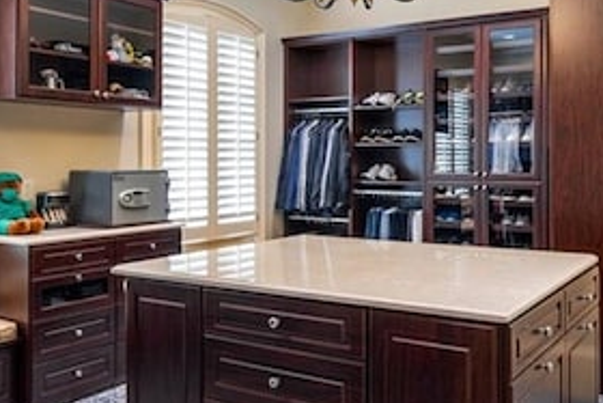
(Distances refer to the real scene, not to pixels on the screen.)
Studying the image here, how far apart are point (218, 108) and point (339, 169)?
1076 millimetres

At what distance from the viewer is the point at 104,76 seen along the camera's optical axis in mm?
4148

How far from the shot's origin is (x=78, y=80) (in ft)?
13.4

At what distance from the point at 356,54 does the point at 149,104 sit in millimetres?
2022

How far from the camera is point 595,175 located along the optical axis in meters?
3.93

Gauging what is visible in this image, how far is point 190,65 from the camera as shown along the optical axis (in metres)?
5.18

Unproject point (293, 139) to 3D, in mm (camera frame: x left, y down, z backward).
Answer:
(62, -530, -6001)

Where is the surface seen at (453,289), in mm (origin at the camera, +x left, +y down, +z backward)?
(-449, 259, -2111)

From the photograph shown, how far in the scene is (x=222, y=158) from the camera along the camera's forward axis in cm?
551

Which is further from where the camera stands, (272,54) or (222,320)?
(272,54)

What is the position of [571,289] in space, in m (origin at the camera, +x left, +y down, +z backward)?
(-0.92, 0.30, -2.42)

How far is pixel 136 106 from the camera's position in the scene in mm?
4404

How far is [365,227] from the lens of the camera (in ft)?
19.1

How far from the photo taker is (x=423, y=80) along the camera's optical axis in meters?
5.51

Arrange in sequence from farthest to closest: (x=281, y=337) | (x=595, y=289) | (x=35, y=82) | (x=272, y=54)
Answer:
(x=272, y=54) > (x=35, y=82) > (x=595, y=289) > (x=281, y=337)

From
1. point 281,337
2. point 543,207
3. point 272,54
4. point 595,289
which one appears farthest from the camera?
point 272,54

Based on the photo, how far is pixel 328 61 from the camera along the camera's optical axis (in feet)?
20.2

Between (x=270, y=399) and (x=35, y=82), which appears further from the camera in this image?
(x=35, y=82)

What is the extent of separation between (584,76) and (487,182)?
48.1 inches

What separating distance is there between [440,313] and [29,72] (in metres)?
2.82

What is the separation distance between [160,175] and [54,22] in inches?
43.0

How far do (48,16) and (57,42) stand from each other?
5.7 inches

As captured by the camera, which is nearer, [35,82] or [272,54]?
[35,82]
